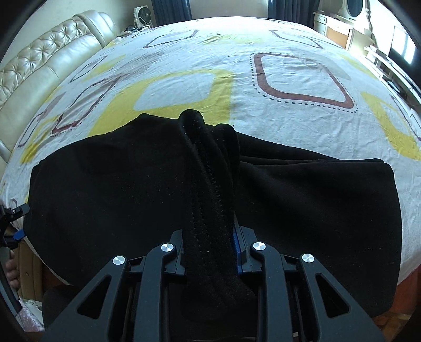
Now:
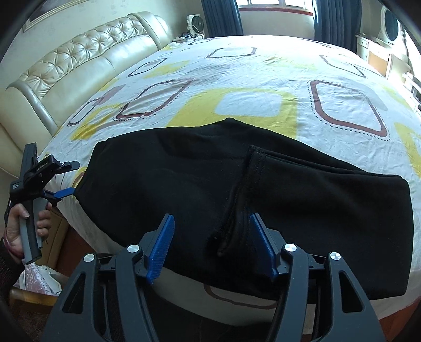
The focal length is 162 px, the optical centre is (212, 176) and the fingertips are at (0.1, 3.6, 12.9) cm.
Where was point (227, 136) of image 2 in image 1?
[136, 138]
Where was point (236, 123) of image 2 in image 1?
[148, 119]
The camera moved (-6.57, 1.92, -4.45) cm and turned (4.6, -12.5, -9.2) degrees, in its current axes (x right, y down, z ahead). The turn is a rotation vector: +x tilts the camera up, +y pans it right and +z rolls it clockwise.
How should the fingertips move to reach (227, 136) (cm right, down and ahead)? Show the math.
In image 1: (136, 138)
Lens distortion: too large to triangulate
Depth by eye ≈ 23.9 cm
Right of the camera ≈ 2.2 cm
Down from the camera ≈ -6.1 cm
Offset = (right, down, depth) - fingertips = (2.2, -6.1, 23.9) - (0.1, 3.6, 12.9) = (2.1, -9.7, 11.0) cm
Between the fingers? no
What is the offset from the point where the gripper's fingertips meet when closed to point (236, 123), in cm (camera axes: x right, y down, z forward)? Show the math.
In image 1: (148, 119)
Lens distortion: too large to triangulate
Depth by eye ≈ 25.0 cm
Right of the camera ≈ 3.8 cm
Down from the camera ≈ -8.5 cm
Offset = (right, down, depth) - fingertips = (3.8, -8.5, 25.0) - (0.1, 3.6, 12.9) = (3.7, -12.1, 12.1) cm
Between the fingers? no
